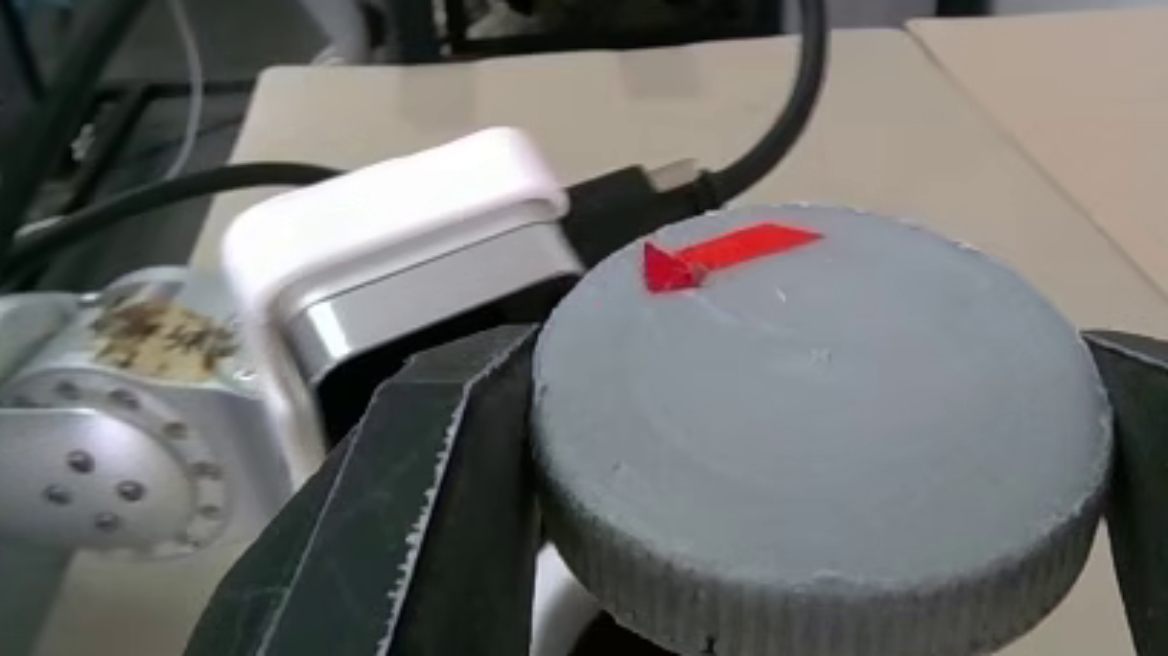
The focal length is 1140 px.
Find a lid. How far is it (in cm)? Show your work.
Location: (821, 430)
Edge pixels: (536, 448), (1111, 448)
Span in pixels = 1111 - 536 = 575 px
Physical span ≈ 4.4 cm
Distance from the camera = focal length · physical span / span in pixels = 1140 · 4.4 / 575 = 8.7 cm
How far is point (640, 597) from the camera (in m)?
0.082
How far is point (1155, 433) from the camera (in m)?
0.086
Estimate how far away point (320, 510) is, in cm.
6.9
